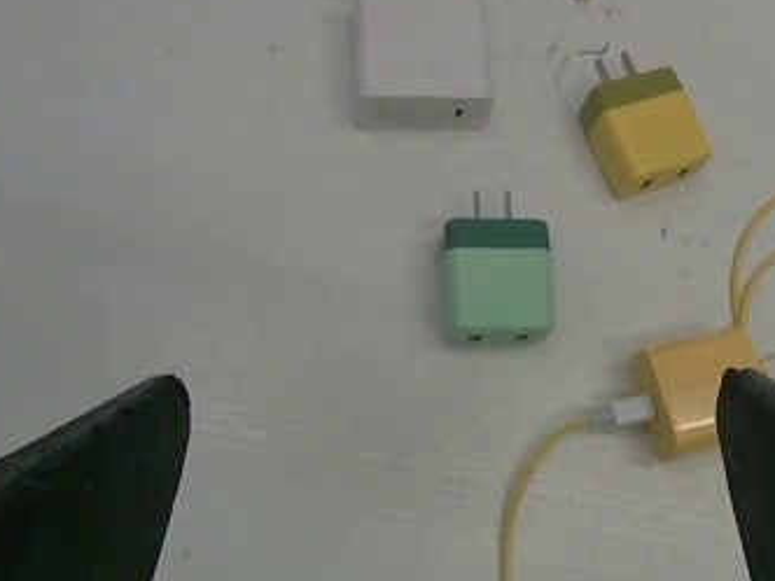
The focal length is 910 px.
1. Is the plain yellow charger at (699, 390) farther from the left or right edge of the photo?
left
2. If you crop this photo from the bottom edge upward, is the plain yellow charger at (699, 390) the last of the two to be cut away, compared with the green charger at (496, 285)?
no
3. If horizontal pixel positions are counted from the image's left edge, is the plain yellow charger at (699, 390)'s value larger or smaller than the gripper's?
larger
4. Turn the image a quarter turn counterclockwise. Which of the green charger at (496, 285) or the two-tone yellow charger at (643, 127) would then be further right?
the green charger
5. If the box drawn around the green charger at (496, 285) is expanded until it covers the two-tone yellow charger at (643, 127) too, which vertical edge of the box stays where it was, the left or right one?
left
6. A card covers exactly one half of the image, left or right. Which half must it be if the two-tone yellow charger at (643, 127) is showing?
left
